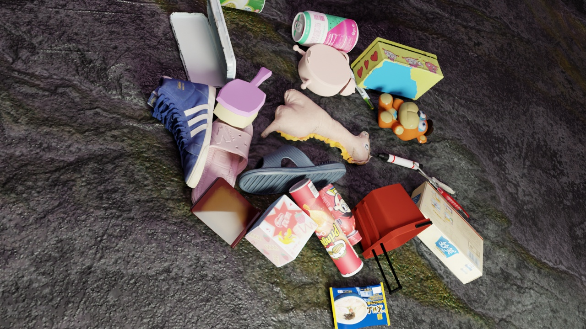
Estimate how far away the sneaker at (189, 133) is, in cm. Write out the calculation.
Opposite edges: (208, 85), (189, 186)
True span across the line of sight ≈ 20.2 cm
Span in pixels = √((208 − 189)² + (186 − 85)²) = 103 px
Focal length ≈ 420 px
Depth = focal length × true span ÷ span in pixels = 420 × 20.2 ÷ 103 = 82.4 cm
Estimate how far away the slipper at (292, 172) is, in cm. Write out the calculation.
Opposite edges: (238, 181), (345, 168)
True span across the line of sight ≈ 23.2 cm
Span in pixels = √((345 − 238)² + (181 − 168)²) = 108 px
Depth = focal length × true span ÷ span in pixels = 420 × 23.2 ÷ 108 = 90.2 cm
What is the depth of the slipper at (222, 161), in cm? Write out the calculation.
Opposite edges: (218, 119), (193, 203)
True span across the line of sight ≈ 17.8 cm
Span in pixels = √((218 − 193)² + (203 − 119)²) = 88 px
Depth = focal length × true span ÷ span in pixels = 420 × 17.8 ÷ 88 = 85.0 cm
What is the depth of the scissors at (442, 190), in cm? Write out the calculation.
Opposite edges: (414, 163), (469, 217)
True span across the line of sight ≈ 19.5 cm
Span in pixels = √((469 − 414)² + (217 − 163)²) = 77 px
Depth = focal length × true span ÷ span in pixels = 420 × 19.5 ÷ 77 = 106.4 cm
